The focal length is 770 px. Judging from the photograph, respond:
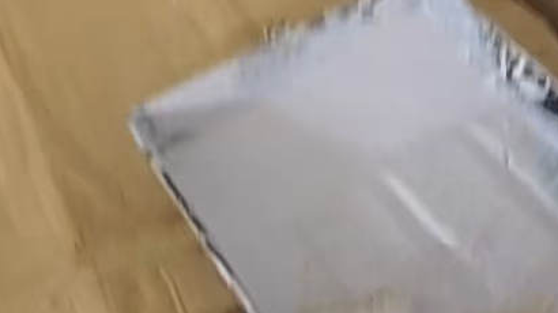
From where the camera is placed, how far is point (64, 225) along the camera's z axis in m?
0.623

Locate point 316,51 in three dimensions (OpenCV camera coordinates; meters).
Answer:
(0.032, -0.089, 0.653)

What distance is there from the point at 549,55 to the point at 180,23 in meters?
0.341

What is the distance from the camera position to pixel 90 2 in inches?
29.99

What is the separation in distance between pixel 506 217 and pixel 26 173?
1.294 ft

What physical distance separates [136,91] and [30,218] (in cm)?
15.0

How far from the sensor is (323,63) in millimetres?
650

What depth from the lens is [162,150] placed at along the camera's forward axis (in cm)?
63.0

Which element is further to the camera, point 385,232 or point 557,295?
point 385,232

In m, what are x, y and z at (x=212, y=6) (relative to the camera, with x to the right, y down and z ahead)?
(-0.063, -0.145, 0.748)

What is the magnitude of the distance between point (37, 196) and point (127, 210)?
7.8cm

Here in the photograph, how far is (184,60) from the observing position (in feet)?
2.369

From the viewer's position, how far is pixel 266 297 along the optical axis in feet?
1.804

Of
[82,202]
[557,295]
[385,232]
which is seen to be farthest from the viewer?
[82,202]

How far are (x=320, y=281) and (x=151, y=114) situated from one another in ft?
0.639

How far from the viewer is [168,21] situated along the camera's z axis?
745 millimetres

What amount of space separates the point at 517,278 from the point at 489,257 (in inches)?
0.97

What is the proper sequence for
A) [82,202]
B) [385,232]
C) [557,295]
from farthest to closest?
[82,202] → [385,232] → [557,295]

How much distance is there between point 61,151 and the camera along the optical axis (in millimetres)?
669

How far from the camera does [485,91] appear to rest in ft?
2.098

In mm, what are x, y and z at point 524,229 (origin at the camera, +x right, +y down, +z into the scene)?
(180, 53, 559)

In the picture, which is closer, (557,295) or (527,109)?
(557,295)
